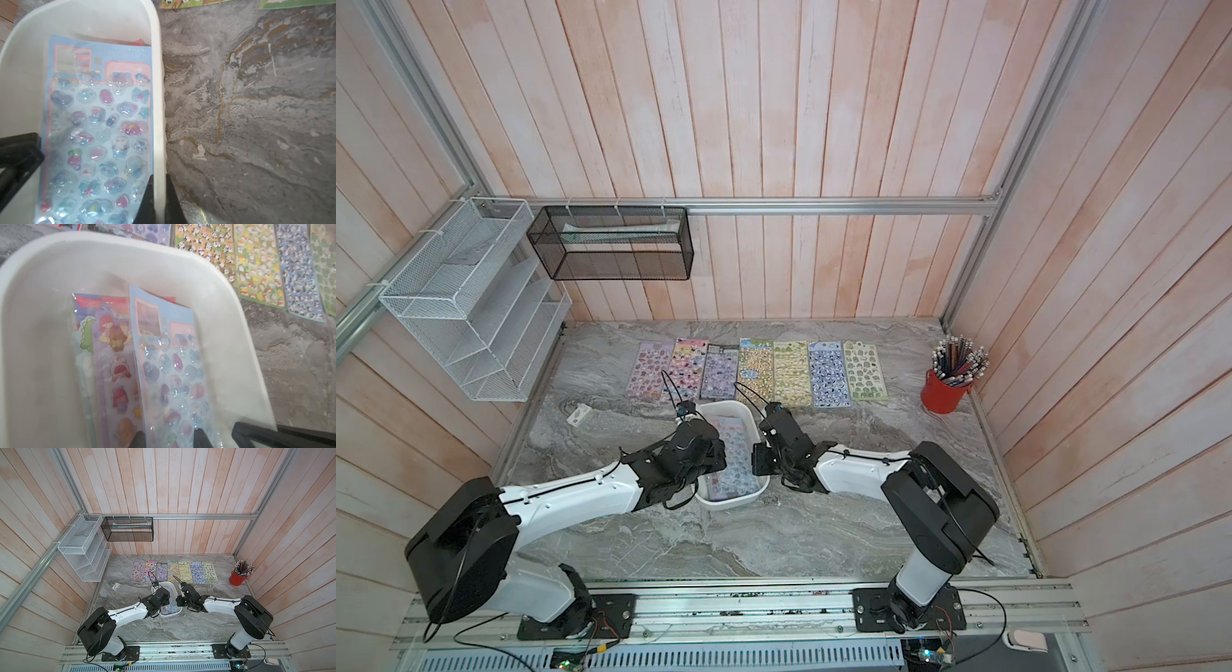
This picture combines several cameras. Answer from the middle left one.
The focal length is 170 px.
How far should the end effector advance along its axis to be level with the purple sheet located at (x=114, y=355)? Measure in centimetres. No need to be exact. That'd be 5 cm.
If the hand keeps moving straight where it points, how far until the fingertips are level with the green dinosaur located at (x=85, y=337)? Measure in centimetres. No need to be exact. About 6 cm along the axis.
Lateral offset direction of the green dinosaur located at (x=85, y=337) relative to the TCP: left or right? Left, as far as I can tell.
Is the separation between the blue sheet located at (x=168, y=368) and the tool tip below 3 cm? Nope.
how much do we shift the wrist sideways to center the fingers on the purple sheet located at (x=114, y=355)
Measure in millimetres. 44 mm to the left.
